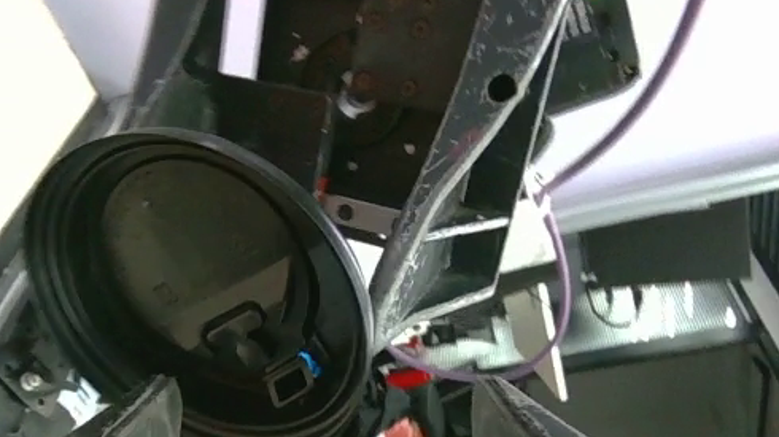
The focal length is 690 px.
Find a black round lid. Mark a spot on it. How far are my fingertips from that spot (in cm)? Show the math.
Where the fingertips would meet: pixel (323, 386), depth ≈ 14.9 cm
Black round lid: pixel (196, 282), depth ≈ 18.2 cm
Ahead = object depth - fingertip depth = 18.2 - 14.9 = 3.3 cm
Right of the fingertips ≈ -3.3 cm
Down from the fingertips ≈ -2.3 cm
Straight-line distance = sqrt(ahead^2 + right^2 + down^2) = sqrt(3.3^2 + (-3.3)^2 + (-2.3)^2) = 5.2 cm
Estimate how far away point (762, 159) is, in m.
0.818
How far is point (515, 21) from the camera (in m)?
0.184
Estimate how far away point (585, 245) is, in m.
0.991
